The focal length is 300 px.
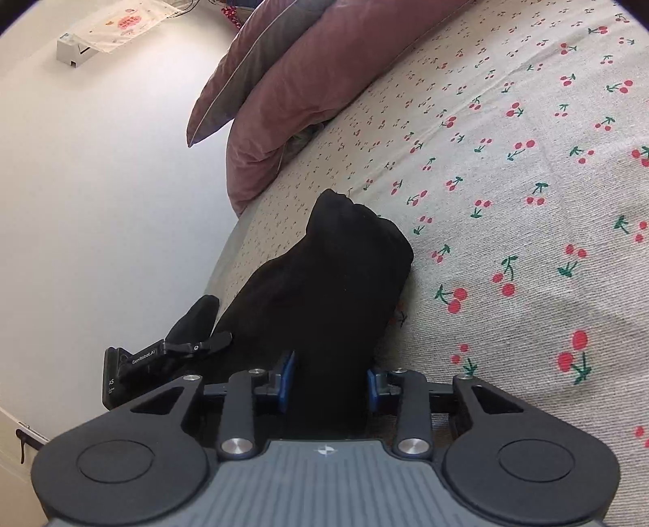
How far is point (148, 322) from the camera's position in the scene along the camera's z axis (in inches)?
45.03

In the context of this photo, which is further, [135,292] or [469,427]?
[135,292]

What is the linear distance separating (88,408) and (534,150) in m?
1.479

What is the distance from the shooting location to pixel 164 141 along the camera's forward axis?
4.288ft

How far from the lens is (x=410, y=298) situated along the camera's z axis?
0.144m

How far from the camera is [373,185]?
26.1 centimetres

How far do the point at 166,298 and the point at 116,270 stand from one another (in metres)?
0.269

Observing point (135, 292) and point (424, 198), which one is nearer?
point (424, 198)

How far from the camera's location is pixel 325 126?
1.975 feet

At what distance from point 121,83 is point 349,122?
1.706 m

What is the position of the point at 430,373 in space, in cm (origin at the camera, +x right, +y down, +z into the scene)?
(4.4, 3.7, 12.0)

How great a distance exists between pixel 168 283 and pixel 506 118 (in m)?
1.377

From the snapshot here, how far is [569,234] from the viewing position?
88mm

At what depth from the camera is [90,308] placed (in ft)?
3.243

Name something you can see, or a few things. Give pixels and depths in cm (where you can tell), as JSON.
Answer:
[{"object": "pants", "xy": [324, 284]}, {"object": "white wall", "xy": [102, 182], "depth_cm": 108.2}]

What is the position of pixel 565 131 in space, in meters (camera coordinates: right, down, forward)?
(0.119, -0.078, 0.102)

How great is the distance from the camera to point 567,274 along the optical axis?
0.084 m
